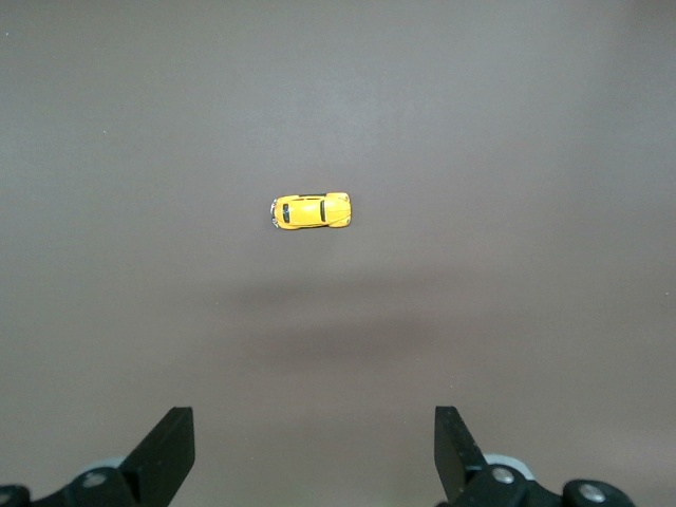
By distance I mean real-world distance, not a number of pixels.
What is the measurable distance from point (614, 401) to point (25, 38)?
3.271 ft

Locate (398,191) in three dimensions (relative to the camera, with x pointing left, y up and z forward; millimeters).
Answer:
(-81, 94, 579)

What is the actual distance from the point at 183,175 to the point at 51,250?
22.7 cm

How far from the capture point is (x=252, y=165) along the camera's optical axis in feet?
1.879

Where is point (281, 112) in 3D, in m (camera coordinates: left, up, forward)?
(0.082, 0.200, 0.560)

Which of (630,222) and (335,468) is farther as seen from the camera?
(335,468)

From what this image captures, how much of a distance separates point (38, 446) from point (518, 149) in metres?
0.860

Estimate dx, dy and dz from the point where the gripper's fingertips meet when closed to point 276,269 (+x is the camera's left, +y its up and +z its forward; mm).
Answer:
(85, 45, 434)

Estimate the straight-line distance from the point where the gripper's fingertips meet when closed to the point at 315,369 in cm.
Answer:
47.3

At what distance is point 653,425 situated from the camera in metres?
0.641

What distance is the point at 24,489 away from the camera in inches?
3.91

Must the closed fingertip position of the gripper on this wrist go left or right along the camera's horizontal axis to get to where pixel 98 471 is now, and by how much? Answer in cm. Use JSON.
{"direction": "left", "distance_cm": 5.3}

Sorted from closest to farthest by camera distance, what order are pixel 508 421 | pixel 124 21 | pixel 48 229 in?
pixel 124 21 → pixel 48 229 → pixel 508 421

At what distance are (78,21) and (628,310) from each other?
0.876 metres

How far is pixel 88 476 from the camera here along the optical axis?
103mm

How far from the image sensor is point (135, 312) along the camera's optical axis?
60.9 cm

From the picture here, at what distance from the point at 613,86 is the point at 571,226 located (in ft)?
0.644

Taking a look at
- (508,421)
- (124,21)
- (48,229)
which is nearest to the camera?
(124,21)

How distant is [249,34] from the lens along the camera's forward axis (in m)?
0.542

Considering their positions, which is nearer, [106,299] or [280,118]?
[280,118]

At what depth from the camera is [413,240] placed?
0.591 metres

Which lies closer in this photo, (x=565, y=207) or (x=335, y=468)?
(x=565, y=207)

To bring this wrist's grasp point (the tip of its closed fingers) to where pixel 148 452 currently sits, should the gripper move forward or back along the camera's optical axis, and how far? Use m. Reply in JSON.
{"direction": "back", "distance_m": 0.047}

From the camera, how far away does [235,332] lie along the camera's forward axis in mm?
614

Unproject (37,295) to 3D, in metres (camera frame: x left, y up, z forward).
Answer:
(0.452, -0.055, 0.603)

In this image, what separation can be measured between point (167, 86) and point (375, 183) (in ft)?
1.029

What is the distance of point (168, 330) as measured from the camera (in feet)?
2.012
